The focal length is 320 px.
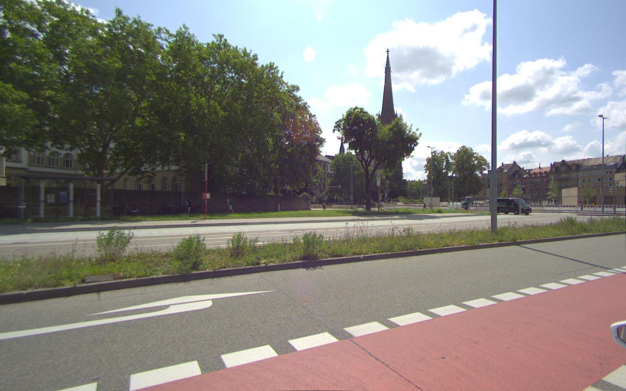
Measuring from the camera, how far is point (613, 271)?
6.68 meters

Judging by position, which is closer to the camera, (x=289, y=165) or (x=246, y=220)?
(x=246, y=220)

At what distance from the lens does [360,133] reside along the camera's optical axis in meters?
33.5

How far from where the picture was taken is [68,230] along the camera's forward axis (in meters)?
15.0

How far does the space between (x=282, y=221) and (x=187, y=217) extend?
6208mm

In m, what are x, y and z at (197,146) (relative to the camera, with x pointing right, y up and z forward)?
(-10.76, 4.50, 29.24)

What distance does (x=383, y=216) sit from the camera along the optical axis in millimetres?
25396

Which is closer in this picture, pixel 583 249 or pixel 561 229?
pixel 583 249

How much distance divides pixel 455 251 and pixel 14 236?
16.6 metres

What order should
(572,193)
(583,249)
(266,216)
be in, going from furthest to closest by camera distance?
(572,193) > (266,216) > (583,249)

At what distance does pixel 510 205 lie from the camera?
4338cm

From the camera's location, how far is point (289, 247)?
27.3ft

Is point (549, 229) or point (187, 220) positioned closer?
point (549, 229)

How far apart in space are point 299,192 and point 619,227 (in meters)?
52.4

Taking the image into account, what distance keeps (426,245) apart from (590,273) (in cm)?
347

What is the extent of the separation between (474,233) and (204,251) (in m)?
8.48

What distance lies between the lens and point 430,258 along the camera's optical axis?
25.5ft

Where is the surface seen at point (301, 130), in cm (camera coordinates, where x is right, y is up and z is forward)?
(-198, 939, 4670)

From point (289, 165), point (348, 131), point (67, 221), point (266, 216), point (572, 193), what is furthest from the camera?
point (572, 193)

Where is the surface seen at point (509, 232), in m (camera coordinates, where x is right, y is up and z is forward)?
(6.83, -1.18, 11.31)

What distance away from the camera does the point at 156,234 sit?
45.3 ft

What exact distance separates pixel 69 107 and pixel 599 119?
58070mm

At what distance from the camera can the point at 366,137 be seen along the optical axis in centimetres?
3370
